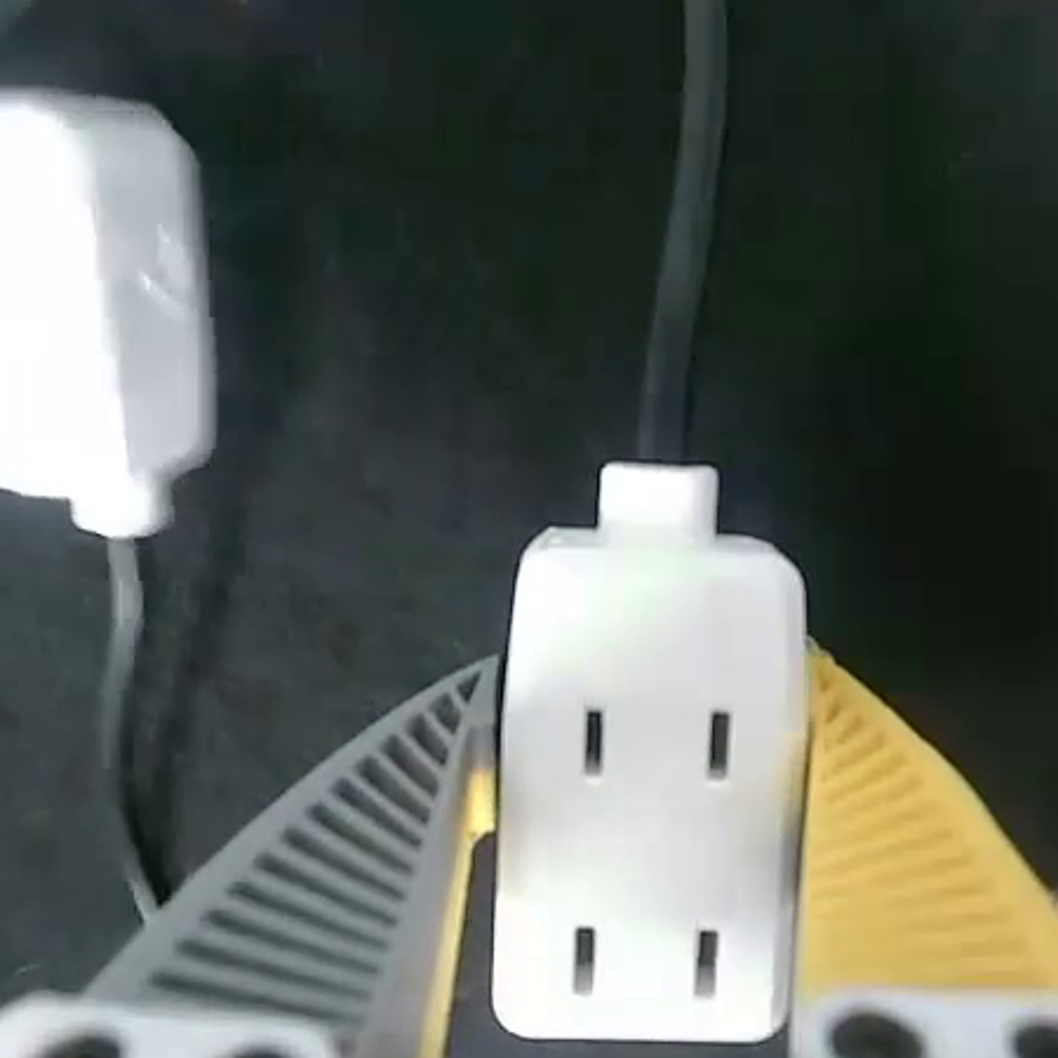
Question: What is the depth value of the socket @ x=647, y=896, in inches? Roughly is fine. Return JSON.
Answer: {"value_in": 5}

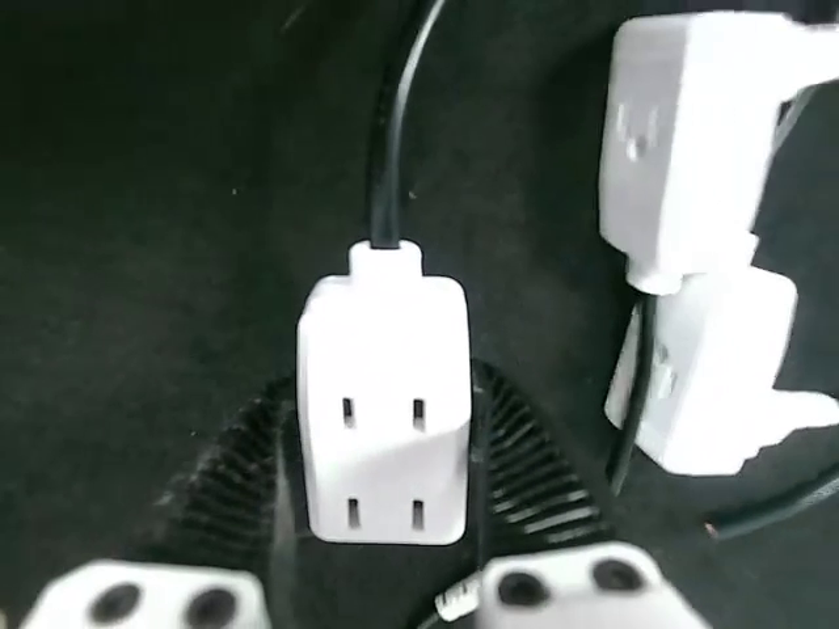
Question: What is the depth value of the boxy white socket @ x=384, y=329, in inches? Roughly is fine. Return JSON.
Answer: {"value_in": 4}

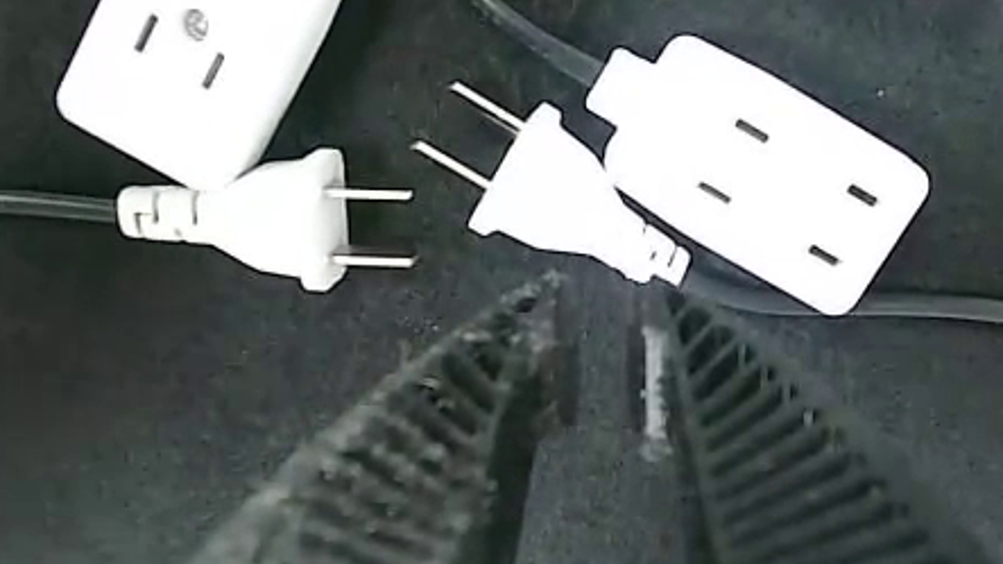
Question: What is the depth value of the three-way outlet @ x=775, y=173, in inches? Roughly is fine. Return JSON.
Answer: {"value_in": 7}

